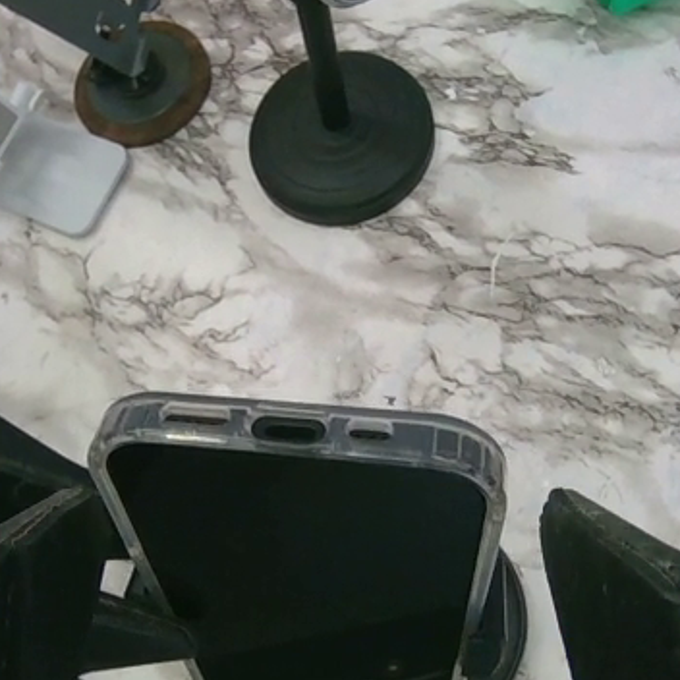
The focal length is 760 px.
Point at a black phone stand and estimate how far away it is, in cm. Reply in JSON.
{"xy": [344, 130], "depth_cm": 44.0}
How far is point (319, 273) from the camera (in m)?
0.442
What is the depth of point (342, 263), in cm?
44.1
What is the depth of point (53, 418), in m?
0.447
